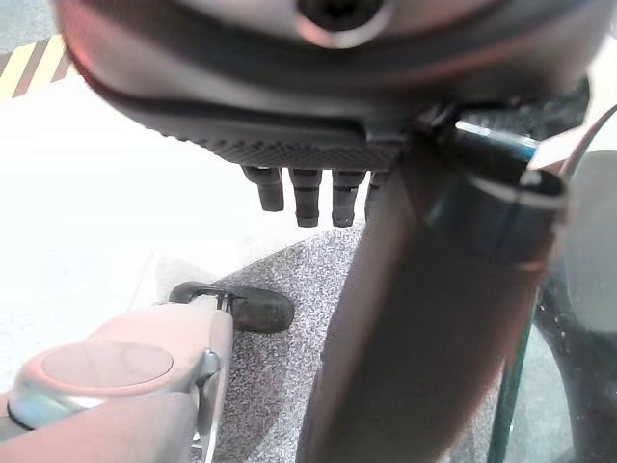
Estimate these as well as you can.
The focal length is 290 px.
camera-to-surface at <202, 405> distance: 23 cm.
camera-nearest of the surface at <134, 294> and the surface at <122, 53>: The surface at <122, 53>.
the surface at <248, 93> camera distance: 7 cm.
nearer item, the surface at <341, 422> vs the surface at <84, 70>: The surface at <84, 70>.
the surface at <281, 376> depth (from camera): 52 cm.
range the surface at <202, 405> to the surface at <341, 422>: 19 cm.
